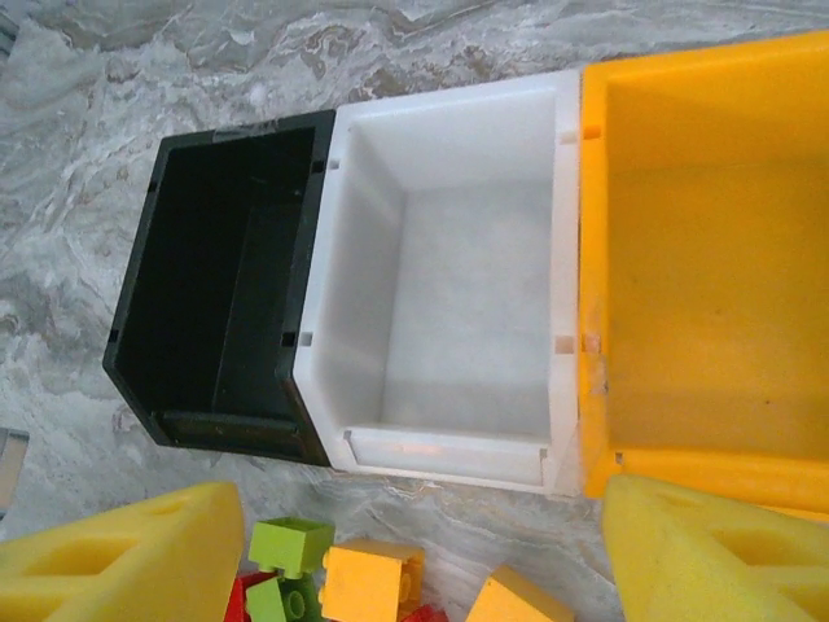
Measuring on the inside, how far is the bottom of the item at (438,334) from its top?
0.076 m.
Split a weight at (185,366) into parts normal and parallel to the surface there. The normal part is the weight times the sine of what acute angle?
1°.
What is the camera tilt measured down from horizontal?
64°.
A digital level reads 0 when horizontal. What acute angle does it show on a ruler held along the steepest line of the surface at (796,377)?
1°.
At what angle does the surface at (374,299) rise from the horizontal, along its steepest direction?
88°.
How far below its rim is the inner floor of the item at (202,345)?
0.075 m.
